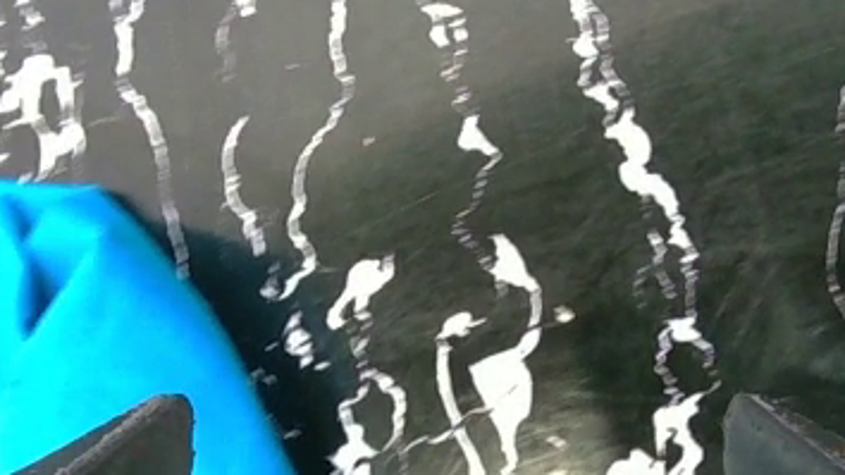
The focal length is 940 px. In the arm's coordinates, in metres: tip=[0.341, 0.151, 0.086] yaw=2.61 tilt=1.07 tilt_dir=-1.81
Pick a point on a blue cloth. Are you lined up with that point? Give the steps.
Blue cloth: at (3, 318)
Going straight down, the gripper lands at: (610, 419)
Gap right in the picture ≈ -0.174 m
Gap up in the picture ≈ 0.031 m
Picture right, in the arm's axes = (cos(yaw), sin(yaw)) = (cos(2.61), sin(2.61)) = (-0.862, 0.507)
Picture up, in the arm's axes = (-sin(yaw), cos(yaw)) = (-0.507, -0.862)
Move = gap right × picture right + gap up × picture up = -0.174 × (-0.862, 0.507) + 0.031 × (-0.507, -0.862) = (0.134, -0.115) m
New position = tip + move = (0.341, 0.151) + (0.134, -0.115) = (0.475, 0.036) m
Distance to move = √(0.134² + (-0.115)²) = 0.177 m
Lined up (within 0.02 m)? 0.177 ≥ 0.02, so no
